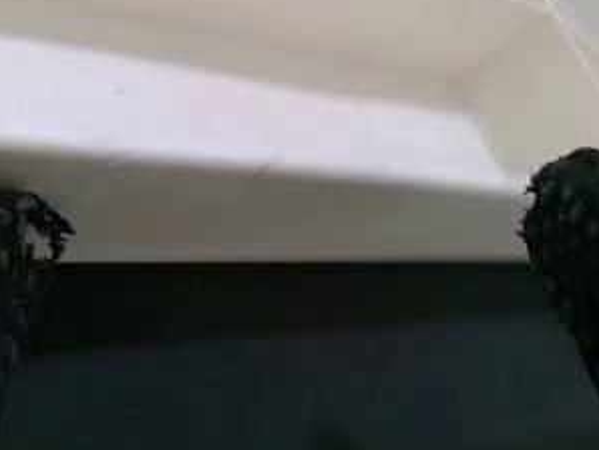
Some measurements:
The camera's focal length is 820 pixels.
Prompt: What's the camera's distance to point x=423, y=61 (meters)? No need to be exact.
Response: 0.21 m.

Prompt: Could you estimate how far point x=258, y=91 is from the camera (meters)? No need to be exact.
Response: 0.17 m.

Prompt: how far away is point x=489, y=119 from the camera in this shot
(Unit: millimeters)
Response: 226 mm.

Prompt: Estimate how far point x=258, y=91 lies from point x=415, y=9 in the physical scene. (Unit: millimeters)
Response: 45 mm.

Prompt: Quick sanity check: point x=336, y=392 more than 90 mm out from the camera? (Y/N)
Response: Y.

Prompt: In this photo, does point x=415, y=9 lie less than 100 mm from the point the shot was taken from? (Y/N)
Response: N.

